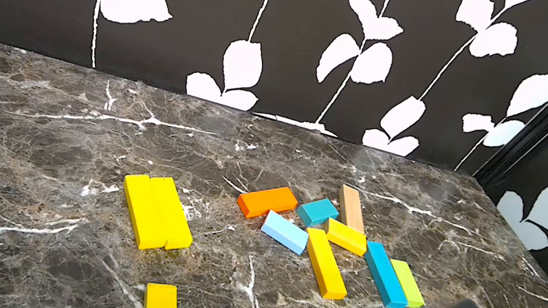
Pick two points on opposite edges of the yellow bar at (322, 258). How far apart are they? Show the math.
Real size ≈ 9.3 cm
Edge pixels: (313, 228), (335, 299)
Apparent size = sqrt((335 - 313)^2 + (299 - 228)^2) = 74 px
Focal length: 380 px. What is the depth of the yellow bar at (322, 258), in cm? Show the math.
Distance = focal length * real size / apparent size = 380 * 9.3 / 74 = 47.8 cm
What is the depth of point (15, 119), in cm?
46.3
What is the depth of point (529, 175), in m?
0.834
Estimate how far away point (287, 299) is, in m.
0.440
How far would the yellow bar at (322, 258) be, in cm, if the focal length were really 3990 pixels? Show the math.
Distance = focal length * real size / apparent size = 3990 * 9.3 / 74 = 501.4 cm
